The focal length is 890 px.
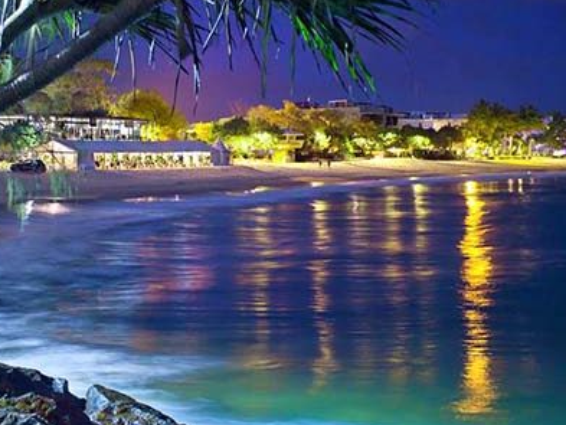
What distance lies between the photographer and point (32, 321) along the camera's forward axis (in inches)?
526

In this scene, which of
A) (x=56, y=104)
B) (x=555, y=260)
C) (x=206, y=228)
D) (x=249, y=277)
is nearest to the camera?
(x=249, y=277)

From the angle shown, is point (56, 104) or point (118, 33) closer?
point (118, 33)

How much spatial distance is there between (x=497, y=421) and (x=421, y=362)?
8.00ft

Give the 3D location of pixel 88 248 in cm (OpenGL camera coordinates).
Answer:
(-504, -94, -2299)

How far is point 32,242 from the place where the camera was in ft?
76.9

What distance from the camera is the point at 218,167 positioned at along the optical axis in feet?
206

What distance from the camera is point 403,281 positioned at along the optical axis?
19.0 metres

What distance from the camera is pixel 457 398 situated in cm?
999

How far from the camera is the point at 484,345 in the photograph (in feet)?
42.7

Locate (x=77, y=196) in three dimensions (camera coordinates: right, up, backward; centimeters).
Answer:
(-955, 73, -4100)

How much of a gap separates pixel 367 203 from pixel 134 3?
3939cm

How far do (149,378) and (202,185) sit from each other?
44.5 metres

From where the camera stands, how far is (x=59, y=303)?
15.1 m

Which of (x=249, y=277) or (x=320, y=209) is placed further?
(x=320, y=209)

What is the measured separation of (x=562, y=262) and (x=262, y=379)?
48.8ft

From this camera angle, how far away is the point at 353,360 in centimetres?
1160

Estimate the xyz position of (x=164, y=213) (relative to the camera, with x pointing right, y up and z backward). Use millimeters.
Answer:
(-4616, -58, -34747)

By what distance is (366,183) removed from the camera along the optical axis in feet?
206

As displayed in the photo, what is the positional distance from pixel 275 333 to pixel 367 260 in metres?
9.48

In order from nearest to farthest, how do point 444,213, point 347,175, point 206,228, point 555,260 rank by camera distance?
point 555,260 < point 206,228 < point 444,213 < point 347,175

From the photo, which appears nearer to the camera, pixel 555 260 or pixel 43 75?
pixel 43 75

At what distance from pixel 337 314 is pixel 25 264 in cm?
805
